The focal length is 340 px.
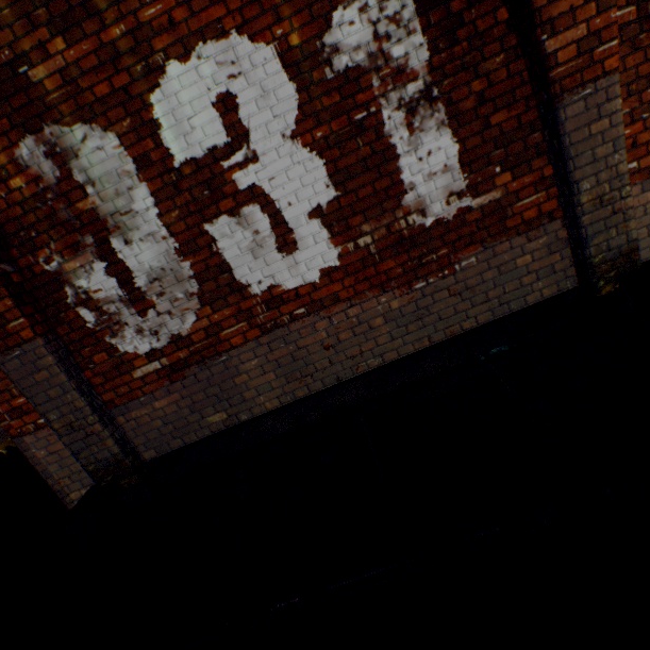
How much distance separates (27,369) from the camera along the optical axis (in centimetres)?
298

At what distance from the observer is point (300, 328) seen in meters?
3.18

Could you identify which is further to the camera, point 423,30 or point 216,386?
point 216,386

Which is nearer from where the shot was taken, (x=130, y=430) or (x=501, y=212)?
(x=501, y=212)

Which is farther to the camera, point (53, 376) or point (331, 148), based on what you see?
point (53, 376)

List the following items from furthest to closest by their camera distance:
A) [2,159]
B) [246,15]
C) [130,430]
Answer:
[130,430], [2,159], [246,15]

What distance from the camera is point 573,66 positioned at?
2491 millimetres

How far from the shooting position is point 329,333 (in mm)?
3203

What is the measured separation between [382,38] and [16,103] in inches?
111

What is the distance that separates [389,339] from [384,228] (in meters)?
1.02

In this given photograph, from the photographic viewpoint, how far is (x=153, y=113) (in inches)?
105

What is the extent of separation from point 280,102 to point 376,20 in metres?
0.90

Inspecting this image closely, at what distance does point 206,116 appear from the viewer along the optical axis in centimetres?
268

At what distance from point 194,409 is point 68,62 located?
2.98 metres

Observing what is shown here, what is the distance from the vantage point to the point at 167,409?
11.0 ft

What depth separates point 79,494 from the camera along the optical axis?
347cm

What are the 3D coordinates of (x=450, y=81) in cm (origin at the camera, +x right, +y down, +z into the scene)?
(97, -189, 268)

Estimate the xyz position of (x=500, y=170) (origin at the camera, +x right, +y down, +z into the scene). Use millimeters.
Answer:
(1459, -1283, 2870)

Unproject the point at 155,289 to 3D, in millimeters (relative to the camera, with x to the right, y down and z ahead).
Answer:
(-1514, -312, 3031)

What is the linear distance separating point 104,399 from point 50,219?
5.52ft

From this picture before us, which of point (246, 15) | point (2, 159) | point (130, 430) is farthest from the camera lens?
point (130, 430)

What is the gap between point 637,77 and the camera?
263 cm

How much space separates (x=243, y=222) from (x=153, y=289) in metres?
1.01
